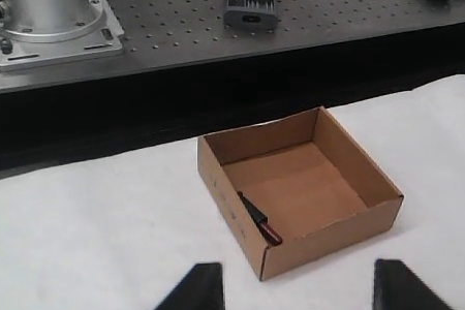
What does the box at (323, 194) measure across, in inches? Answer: 6.1 inches
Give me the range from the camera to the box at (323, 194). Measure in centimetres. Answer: 52.9 centimetres
